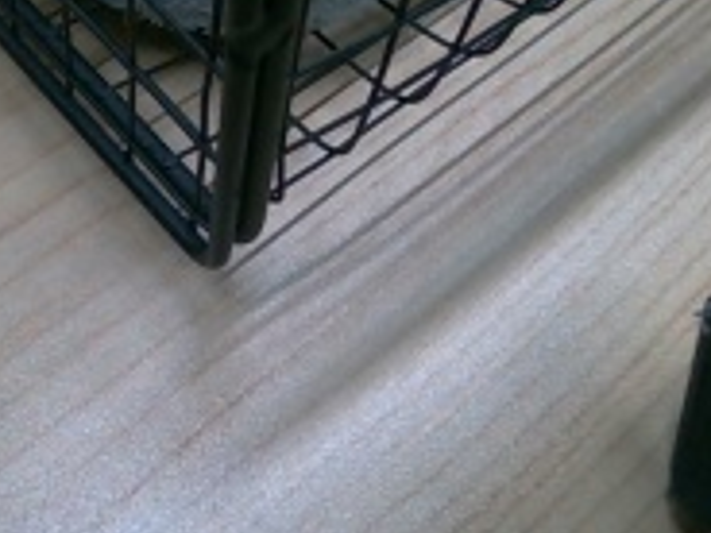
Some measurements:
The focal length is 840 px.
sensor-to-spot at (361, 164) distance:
0.122 metres
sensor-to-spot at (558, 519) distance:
0.103 metres
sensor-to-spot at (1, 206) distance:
0.109 metres
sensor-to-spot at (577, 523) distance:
0.103 metres
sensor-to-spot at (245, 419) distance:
0.101 metres
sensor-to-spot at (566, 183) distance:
0.126 metres
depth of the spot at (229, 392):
0.103 metres
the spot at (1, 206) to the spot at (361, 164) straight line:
0.051 metres
